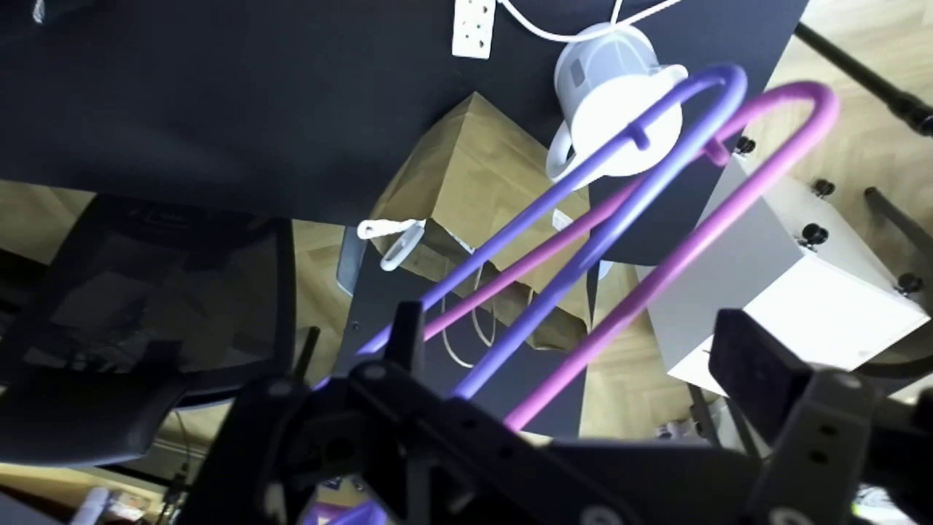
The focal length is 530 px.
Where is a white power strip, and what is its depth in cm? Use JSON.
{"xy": [471, 33], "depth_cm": 69.3}
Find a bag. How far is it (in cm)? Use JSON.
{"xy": [471, 179], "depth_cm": 64.8}
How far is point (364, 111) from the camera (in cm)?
79.4
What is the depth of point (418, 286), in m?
0.935
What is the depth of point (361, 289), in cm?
92.8
